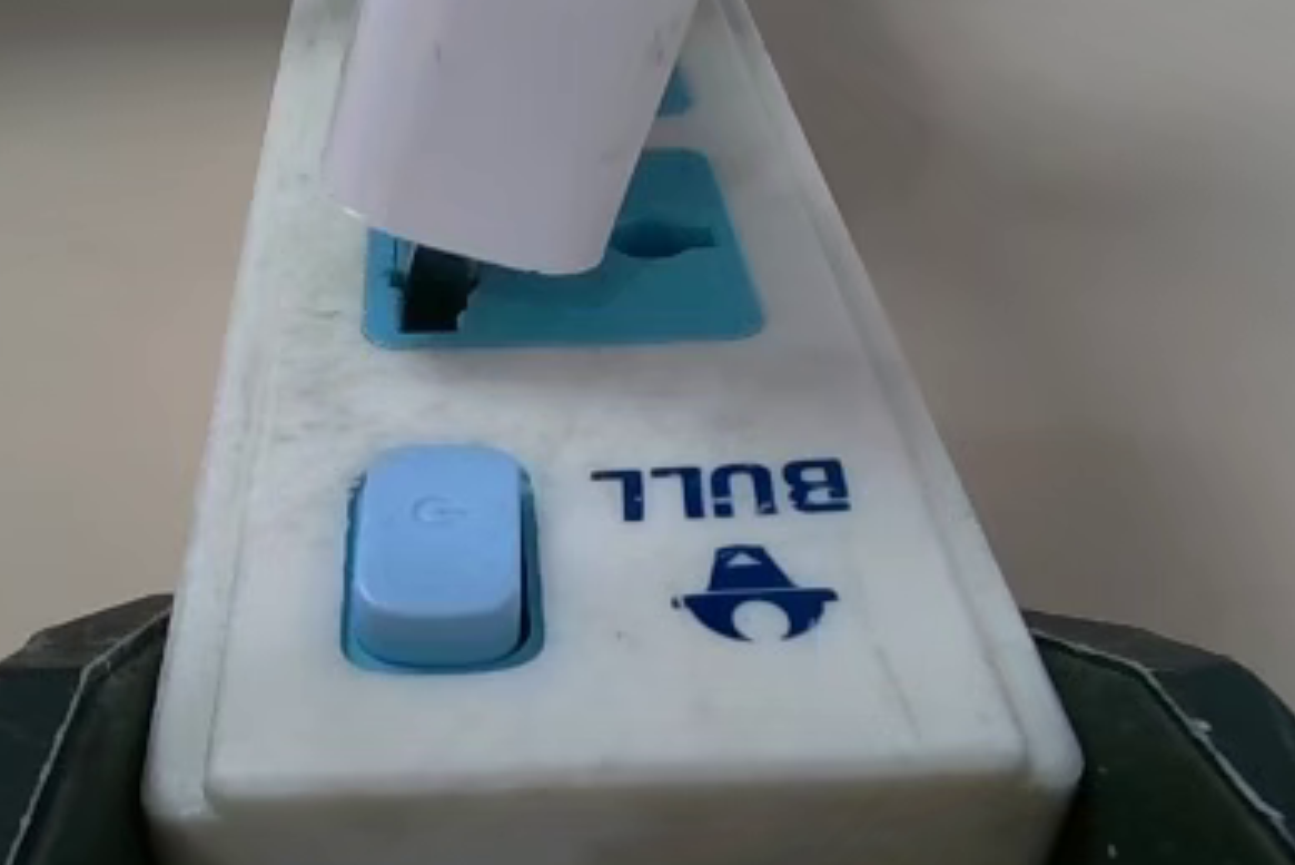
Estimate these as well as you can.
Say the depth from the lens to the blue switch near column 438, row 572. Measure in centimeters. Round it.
Approximately 8 centimeters.
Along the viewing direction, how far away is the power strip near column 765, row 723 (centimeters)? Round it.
Depth: 7 centimeters.
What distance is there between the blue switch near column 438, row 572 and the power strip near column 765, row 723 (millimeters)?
My estimate is 21 millimeters.
